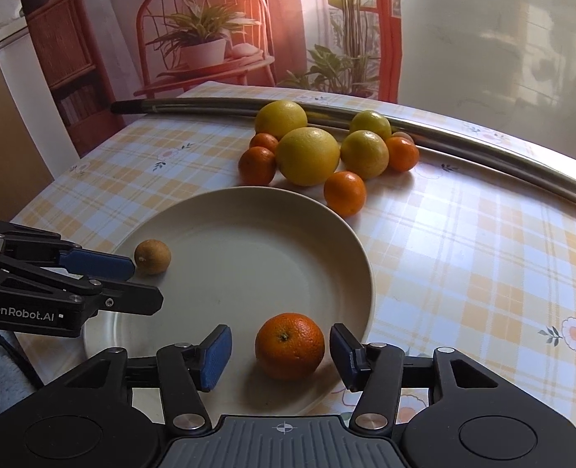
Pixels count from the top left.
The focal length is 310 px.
The picture puts the dimpled orange tangerine near 290,345 at a depth of 14.6 centimetres.
The picture puts the round plate near 349,237 at a depth of 20.9 centimetres.
The picture puts the surface at 325,338 at a depth of 17.9 centimetres.
The picture puts the small brown fruit near 152,257 at a depth of 21.9 centimetres.
The picture puts the long polished metal tube near 482,151 at a depth of 29.2 centimetres.
The picture puts the surface at 390,414 at a depth of 5.6 centimetres.
Along the camera's viewing axis, the surface at 373,384 is 7.1 centimetres out.
